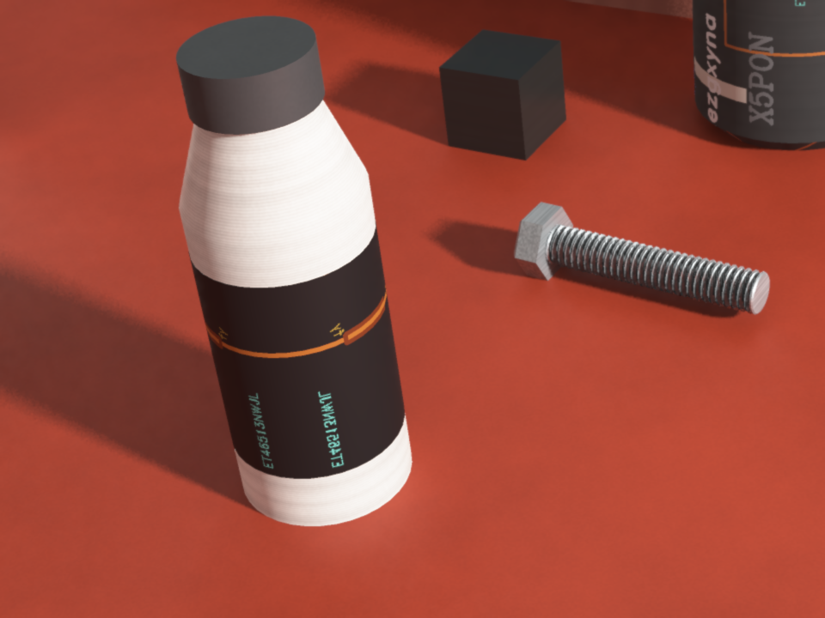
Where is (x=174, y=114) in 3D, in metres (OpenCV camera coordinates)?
(-0.085, -0.069, 0.593)

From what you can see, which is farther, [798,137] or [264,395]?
[798,137]

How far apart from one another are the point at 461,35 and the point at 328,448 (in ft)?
0.88

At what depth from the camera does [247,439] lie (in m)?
0.39

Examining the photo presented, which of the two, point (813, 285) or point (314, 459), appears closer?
point (314, 459)

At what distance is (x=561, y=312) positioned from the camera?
1.519 feet

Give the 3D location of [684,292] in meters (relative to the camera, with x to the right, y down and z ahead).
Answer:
(0.074, -0.005, 0.452)

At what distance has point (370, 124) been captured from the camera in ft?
1.87

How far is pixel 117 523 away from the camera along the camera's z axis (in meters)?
0.41

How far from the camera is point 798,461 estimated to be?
40.0 cm

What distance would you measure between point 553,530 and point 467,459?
0.114ft

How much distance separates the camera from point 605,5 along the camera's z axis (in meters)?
0.62

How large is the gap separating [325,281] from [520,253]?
0.385 feet

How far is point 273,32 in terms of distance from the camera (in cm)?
35.8

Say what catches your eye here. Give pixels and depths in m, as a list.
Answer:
- cube [504,93]: 0.525 m

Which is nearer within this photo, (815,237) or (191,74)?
(191,74)

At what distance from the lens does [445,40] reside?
2.021 ft

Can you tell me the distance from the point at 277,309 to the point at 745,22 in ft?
0.67
